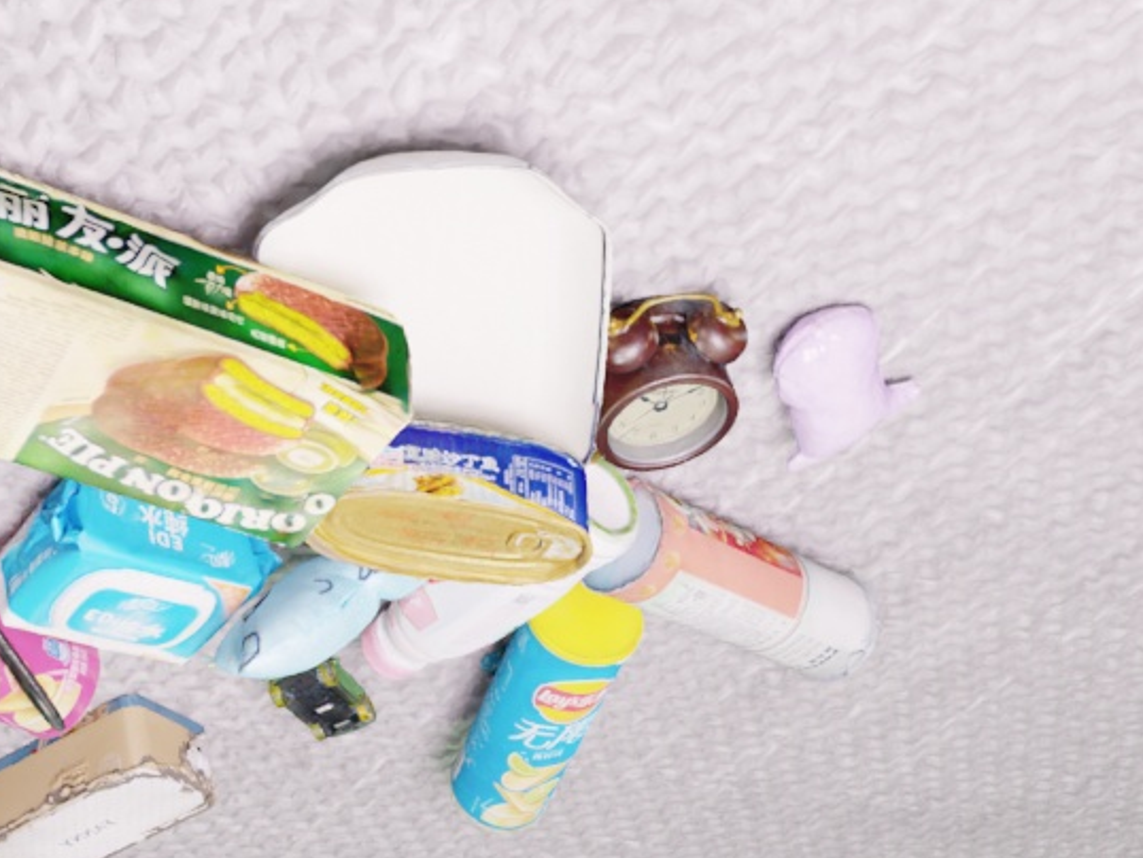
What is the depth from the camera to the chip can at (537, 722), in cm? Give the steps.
Edge pixels: (605, 595), (475, 821)
True span parallel to the image plane ≈ 16.4 cm
Span in pixels = √((605 − 475)² + (821 − 595)²) = 261 px
Focal length ≈ 1950 px
Distance = focal length × true span ÷ span in pixels = 1950 × 16.4 ÷ 261 = 122.5 cm
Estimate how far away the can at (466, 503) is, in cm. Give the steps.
Edge pixels: (312, 530), (590, 557)
True span parallel to the image plane ≈ 14.0 cm
Span in pixels = √((590 − 312)² + (557 − 530)²) = 279 px
Distance = focal length × true span ÷ span in pixels = 1950 × 14.0 ÷ 279 = 97.8 cm
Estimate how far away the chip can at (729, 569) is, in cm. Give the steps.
Edge pixels: (592, 518), (871, 646)
True span parallel to the image plane ≈ 18.3 cm
Span in pixels = √((871 − 592)² + (646 − 518)²) = 307 px
Distance = focal length × true span ÷ span in pixels = 1950 × 18.3 ÷ 307 = 116.2 cm
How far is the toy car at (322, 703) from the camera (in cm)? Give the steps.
Edge pixels: (275, 705), (351, 674)
True span parallel to the image plane ≈ 5.2 cm
Span in pixels = √((351 − 275)² + (705 − 674)²) = 82 px
Distance = focal length × true span ÷ span in pixels = 1950 × 5.2 ÷ 82 = 123.7 cm
